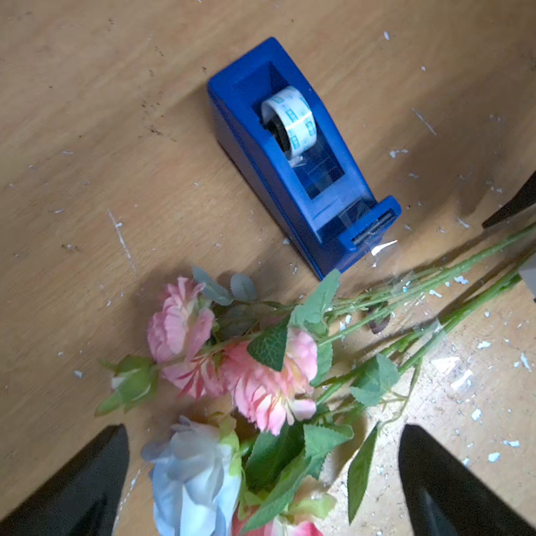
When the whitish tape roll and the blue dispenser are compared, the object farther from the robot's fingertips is the whitish tape roll.
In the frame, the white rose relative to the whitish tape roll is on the left.
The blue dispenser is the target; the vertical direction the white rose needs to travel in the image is up.
